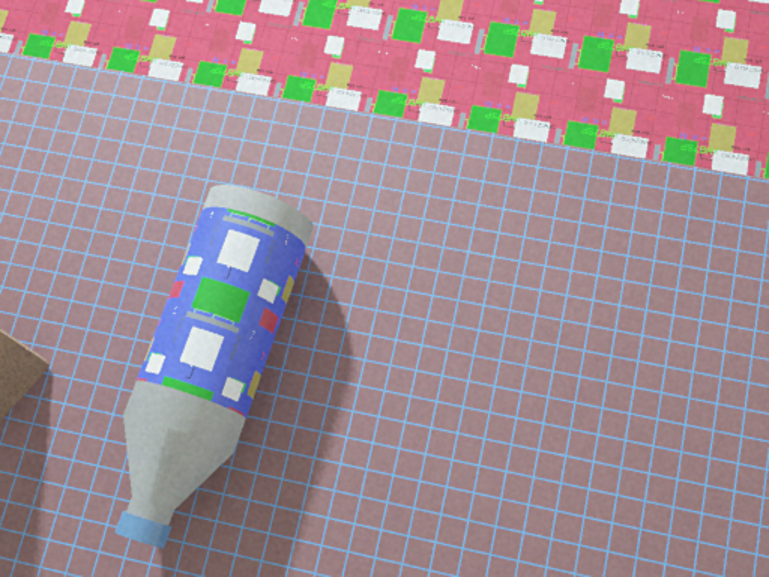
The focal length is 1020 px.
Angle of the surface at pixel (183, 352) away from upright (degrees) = 85
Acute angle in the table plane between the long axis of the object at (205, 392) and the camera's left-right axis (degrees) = 72
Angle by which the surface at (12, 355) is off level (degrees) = 73
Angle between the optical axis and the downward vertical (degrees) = 18
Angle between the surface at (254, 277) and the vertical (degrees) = 55
